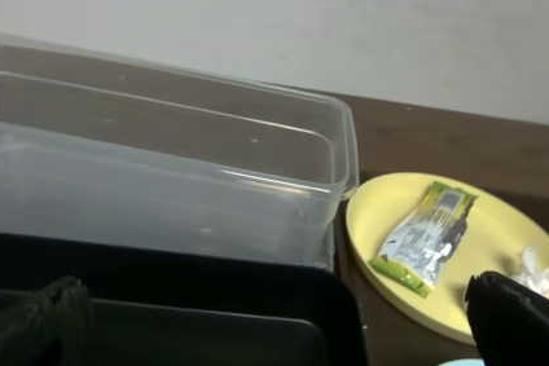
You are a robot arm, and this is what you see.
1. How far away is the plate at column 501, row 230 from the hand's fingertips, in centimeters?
roughly 35.1 cm
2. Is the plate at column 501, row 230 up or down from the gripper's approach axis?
down
